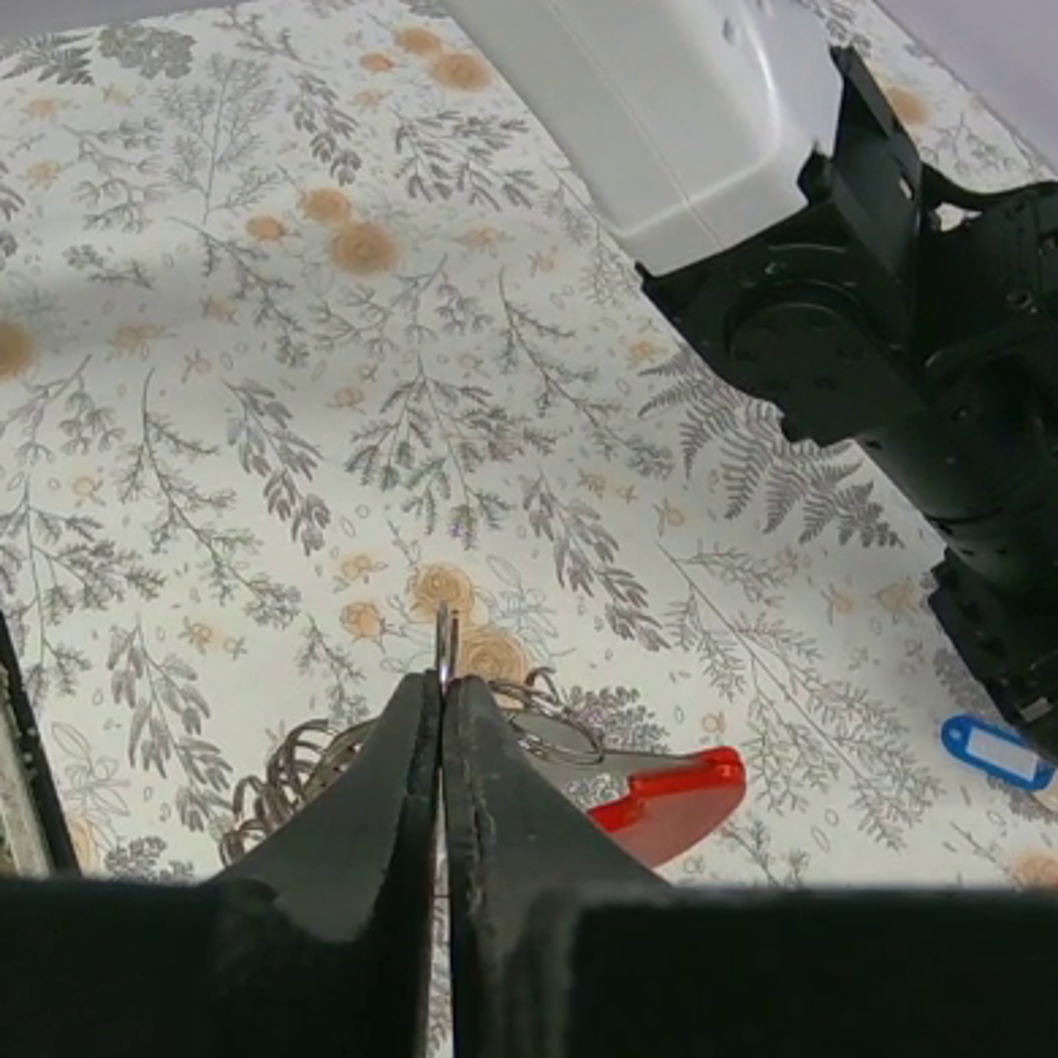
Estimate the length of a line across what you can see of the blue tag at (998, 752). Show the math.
Physical size ~ 5.0 cm
Edges: (945, 723), (1049, 780)
Apparent size = sqrt((1049 - 945)**2 + (780 - 723)**2) = 119 px
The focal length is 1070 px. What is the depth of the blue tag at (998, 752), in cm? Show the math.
Distance from the camera = focal length * physical size / apparent size = 1070 * 5.0 / 119 = 45.0 cm
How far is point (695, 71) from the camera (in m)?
0.24
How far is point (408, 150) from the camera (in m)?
0.64
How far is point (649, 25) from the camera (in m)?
0.23
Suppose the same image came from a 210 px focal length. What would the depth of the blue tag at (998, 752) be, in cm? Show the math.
Distance from the camera = focal length * physical size / apparent size = 210 * 5.0 / 119 = 8.8 cm
